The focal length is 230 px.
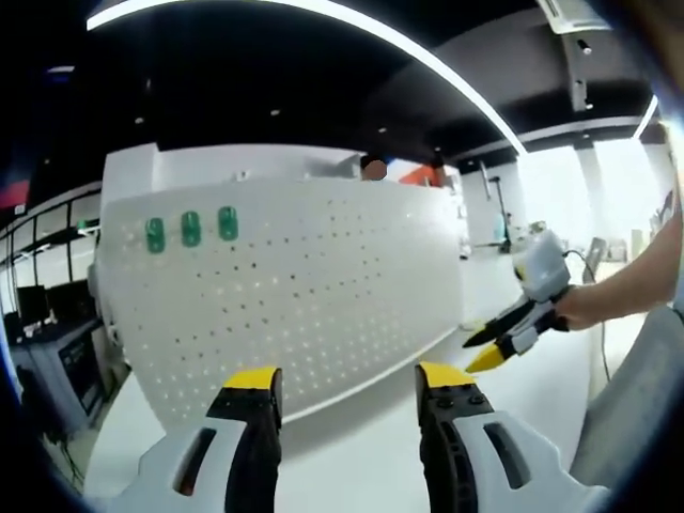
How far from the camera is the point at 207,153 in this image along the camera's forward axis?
2.174m

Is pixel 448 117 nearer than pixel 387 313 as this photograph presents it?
No

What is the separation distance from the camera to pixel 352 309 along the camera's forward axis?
1.198 feet

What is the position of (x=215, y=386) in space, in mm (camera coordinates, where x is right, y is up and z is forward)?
(-181, -173, 242)

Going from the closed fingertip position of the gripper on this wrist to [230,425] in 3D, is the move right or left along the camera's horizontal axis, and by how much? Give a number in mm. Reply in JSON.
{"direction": "left", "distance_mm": 34}

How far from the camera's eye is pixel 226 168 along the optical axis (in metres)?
2.310

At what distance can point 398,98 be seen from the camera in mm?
2265

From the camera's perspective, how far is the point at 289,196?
1.019ft

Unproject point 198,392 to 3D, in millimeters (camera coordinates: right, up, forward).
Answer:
(-204, -182, 226)

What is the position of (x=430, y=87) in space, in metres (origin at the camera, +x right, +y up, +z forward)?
(1.053, 2.172, 2.067)

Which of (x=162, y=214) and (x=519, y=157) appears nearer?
(x=162, y=214)

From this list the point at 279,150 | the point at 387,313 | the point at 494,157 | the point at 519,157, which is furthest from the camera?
the point at 494,157

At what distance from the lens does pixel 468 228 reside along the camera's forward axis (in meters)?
4.626

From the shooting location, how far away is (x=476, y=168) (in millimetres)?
4437

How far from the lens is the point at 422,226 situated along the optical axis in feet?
1.536

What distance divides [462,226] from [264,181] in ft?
16.605

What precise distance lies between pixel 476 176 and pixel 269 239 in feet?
18.446

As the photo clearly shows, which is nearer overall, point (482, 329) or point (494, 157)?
point (482, 329)

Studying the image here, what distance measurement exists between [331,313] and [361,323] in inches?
2.46

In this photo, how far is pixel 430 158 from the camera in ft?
13.359

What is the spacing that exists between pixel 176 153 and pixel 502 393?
324.6cm

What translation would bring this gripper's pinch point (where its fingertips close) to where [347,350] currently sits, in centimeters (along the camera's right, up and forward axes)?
(0.6, -9.7, 23.5)

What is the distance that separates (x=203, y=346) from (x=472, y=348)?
51.0 centimetres

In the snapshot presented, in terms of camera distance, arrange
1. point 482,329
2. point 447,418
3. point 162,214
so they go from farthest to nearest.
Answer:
1. point 482,329
2. point 162,214
3. point 447,418

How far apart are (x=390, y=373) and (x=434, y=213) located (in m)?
0.367

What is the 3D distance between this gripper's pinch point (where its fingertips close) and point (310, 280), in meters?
0.210

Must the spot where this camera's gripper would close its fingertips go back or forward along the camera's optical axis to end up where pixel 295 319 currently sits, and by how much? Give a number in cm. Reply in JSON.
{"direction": "forward", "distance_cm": 18.9}
